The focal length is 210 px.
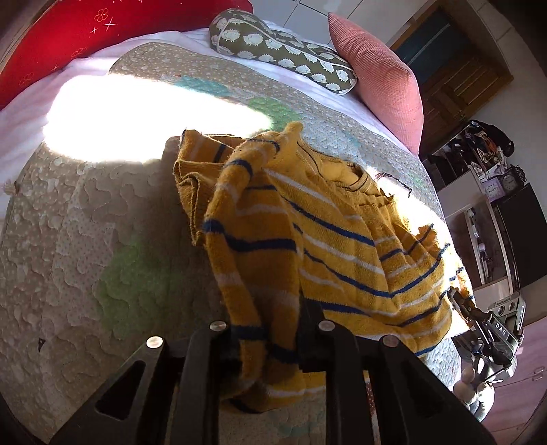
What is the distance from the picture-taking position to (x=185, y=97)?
0.772ft

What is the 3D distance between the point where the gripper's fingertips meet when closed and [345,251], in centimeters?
8.8

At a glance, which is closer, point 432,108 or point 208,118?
point 208,118

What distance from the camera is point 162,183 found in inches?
7.10

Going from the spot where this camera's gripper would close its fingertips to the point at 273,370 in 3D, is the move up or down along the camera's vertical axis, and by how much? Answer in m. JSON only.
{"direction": "down", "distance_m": 0.026}

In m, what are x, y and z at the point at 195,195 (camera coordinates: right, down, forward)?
(-0.051, -0.023, 0.130)

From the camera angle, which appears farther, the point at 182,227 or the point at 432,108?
the point at 432,108

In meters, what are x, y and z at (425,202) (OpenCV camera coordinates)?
(0.387, -0.070, 0.427)

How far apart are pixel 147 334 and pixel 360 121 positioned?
0.59 m

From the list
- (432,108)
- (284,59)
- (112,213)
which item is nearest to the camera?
(112,213)

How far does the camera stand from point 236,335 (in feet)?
0.24

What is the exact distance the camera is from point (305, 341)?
0.07 metres

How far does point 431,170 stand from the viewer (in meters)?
1.69

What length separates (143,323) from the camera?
0.417 ft

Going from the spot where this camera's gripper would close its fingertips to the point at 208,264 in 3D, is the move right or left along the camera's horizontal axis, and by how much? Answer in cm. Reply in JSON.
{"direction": "left", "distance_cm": 5.4}

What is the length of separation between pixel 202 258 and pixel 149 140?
0.15 metres

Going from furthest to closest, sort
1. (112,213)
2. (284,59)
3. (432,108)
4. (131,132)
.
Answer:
(432,108), (284,59), (131,132), (112,213)

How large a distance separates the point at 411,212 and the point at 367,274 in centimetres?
26.8

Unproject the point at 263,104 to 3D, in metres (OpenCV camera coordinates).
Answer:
(-0.015, -0.203, 0.296)

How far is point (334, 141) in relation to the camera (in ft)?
1.11

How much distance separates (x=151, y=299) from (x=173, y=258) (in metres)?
0.04

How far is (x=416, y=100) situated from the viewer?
0.36 m

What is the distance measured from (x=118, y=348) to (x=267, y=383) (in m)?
0.12

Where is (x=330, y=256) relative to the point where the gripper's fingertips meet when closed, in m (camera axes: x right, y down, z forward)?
(0.050, -0.012, 0.044)

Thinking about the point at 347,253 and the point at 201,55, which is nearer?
the point at 347,253

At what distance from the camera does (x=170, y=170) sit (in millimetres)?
189

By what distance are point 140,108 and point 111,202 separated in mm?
141
